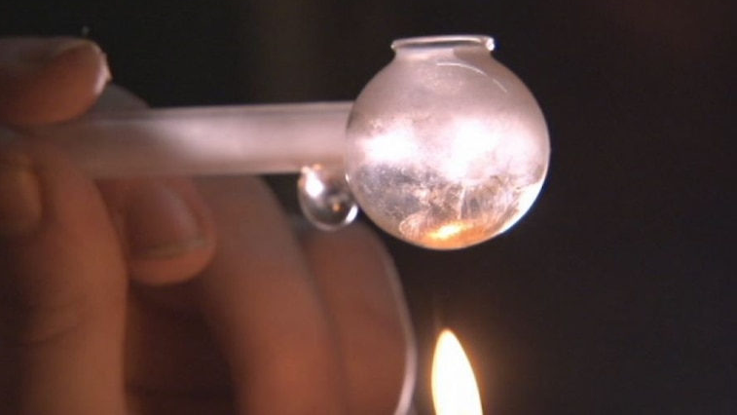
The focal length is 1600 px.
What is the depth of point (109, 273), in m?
0.245
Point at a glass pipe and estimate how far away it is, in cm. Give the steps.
Pixel: (445, 143)
Opposite edges: (445, 248), (447, 36)
Size in the image = sqrt((447 - 445)**2 + (248 - 36)**2) = 212 px
True size ~ 3.0 cm
Depth = focal length * true size / size in the image = 1600 * 3.0 / 212 = 22.6 cm
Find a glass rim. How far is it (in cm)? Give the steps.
Pixel: (445, 41)
Opposite edges: (390, 45), (495, 40)
Size in the image = sqrt((495 - 390)**2 + (45 - 40)**2) = 105 px
True size ~ 1.5 cm
Depth = focal length * true size / size in the image = 1600 * 1.5 / 105 = 22.9 cm
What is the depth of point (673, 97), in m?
0.296
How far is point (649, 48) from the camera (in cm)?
29.4
